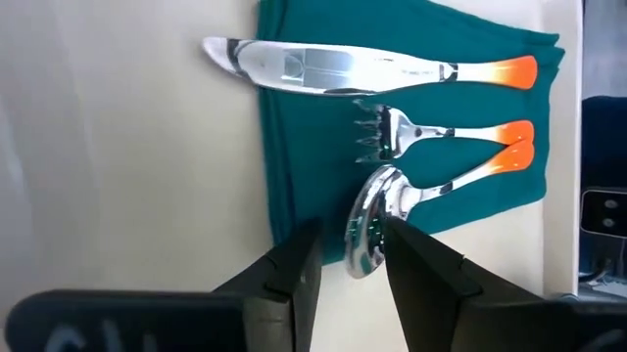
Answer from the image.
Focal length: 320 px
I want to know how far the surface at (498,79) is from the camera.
0.197 meters
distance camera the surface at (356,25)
0.129 meters
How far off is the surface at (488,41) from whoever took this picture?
0.190 meters
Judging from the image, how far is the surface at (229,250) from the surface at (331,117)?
0.063 meters
